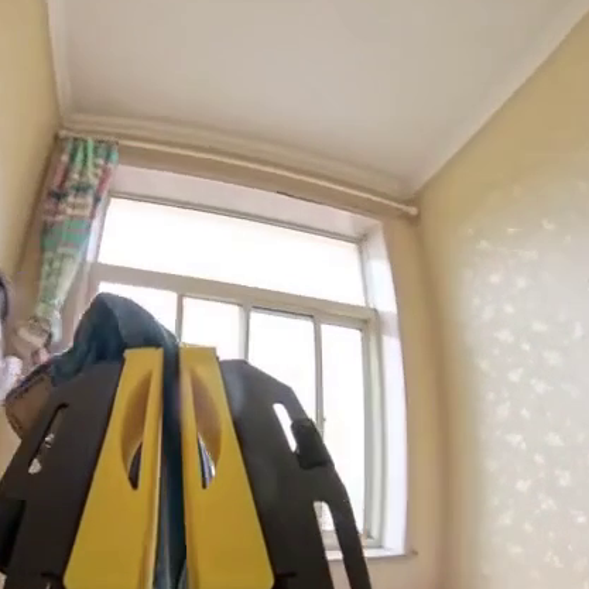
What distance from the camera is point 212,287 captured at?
2.34 m

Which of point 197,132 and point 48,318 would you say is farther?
point 197,132

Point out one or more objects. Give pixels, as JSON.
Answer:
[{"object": "bright window", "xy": [256, 349]}, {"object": "blue jeans", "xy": [117, 328]}]

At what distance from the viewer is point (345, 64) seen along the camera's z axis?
2.11 m

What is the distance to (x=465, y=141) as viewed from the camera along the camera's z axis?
257.5cm

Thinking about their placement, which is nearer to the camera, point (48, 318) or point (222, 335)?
point (48, 318)

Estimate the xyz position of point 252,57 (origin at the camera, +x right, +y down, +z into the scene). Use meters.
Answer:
(-0.151, -1.310, 2.032)

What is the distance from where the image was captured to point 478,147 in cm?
244.8

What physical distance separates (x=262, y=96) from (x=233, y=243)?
3.053ft

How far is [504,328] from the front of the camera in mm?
2103

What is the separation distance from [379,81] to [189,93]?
1100 millimetres

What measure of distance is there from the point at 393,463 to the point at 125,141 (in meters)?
2.48

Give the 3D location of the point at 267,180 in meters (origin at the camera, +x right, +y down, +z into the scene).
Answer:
(-0.147, -0.730, 2.537)

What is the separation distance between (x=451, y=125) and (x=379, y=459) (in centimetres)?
210.9

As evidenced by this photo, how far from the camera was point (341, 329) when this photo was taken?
2601mm

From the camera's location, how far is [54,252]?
1.68m

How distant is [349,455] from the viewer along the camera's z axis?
7.430 ft
